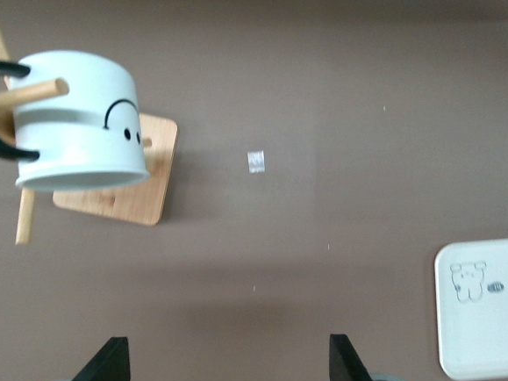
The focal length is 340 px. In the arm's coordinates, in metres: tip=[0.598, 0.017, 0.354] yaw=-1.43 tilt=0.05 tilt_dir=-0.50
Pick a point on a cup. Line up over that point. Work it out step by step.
Cup: at (79, 142)
Spot straight below the gripper: (240, 242)
Error right in the image ≈ -0.105 m
Error up in the image ≈ 0.111 m
Image right, in the arm's axes = (cos(yaw), sin(yaw)) = (cos(-1.43), sin(-1.43)) = (0.140, -0.990)
Image up, in the arm's axes = (-sin(yaw), cos(yaw)) = (0.990, 0.140)
Move = error right × image right + error up × image up = -0.105 × (0.140, -0.990) + 0.111 × (0.990, 0.140) = (0.095, 0.119) m
Goal = tip + move = (0.598, 0.017) + (0.095, 0.119) = (0.693, 0.136) m
Distance to move = √(0.095² + 0.119²) = 0.152 m
Lined up already (within 0.02 m)? 0.152 ≥ 0.02, so no
